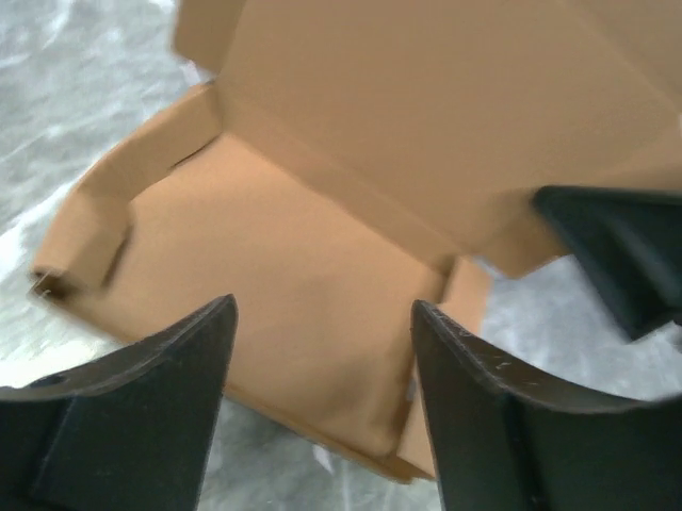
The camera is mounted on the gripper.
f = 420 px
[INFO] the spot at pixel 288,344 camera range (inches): 9
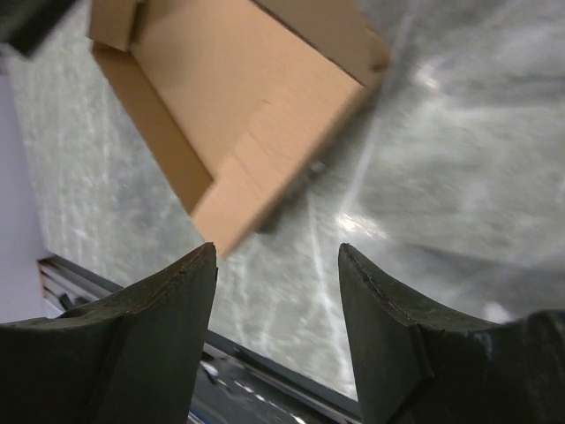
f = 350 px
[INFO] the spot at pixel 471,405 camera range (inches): 2
